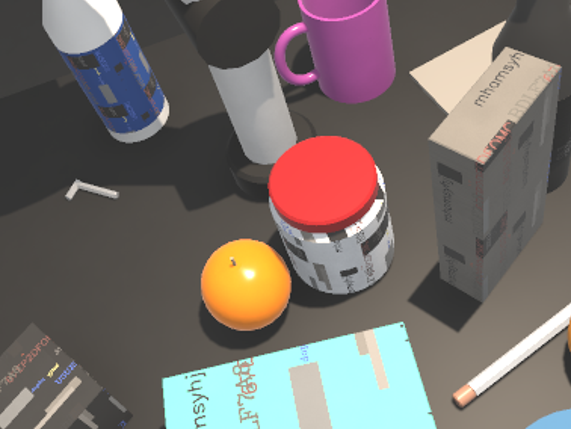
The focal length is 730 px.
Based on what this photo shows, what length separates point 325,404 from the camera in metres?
0.487

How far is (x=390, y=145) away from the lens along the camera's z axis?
0.671m

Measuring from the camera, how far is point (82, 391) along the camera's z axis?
0.531 meters

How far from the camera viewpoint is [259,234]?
64.8 centimetres

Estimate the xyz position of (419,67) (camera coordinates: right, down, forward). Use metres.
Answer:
(0.127, -0.141, 0.706)

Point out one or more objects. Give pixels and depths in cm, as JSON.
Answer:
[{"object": "pencil", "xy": [517, 354], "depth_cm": 54.0}, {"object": "mug", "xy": [348, 41], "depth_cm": 63.8}, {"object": "bottle", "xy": [98, 46], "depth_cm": 63.0}]

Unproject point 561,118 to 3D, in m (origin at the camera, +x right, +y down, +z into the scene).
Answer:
(0.194, -0.069, 0.536)

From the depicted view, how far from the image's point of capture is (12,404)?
537 millimetres

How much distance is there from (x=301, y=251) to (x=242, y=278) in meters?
0.049

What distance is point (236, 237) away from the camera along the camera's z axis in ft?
2.136

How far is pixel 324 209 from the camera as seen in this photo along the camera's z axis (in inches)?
20.45

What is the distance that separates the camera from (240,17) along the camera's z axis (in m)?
0.494
